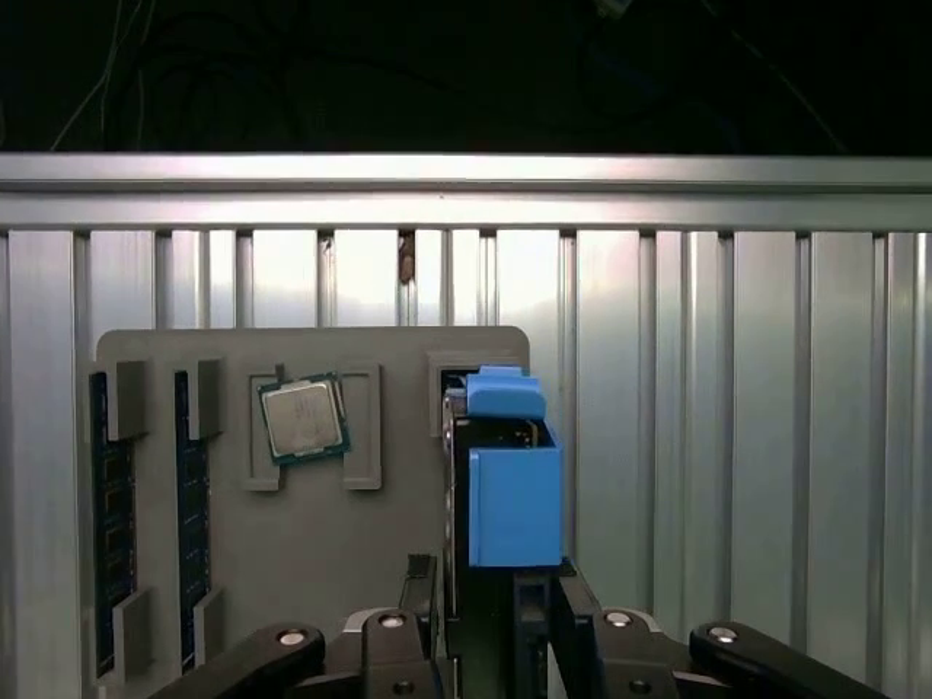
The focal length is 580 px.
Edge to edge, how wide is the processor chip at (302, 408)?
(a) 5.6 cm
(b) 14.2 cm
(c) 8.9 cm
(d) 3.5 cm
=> (d) 3.5 cm
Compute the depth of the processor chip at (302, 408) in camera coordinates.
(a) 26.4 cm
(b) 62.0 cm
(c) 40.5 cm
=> (a) 26.4 cm
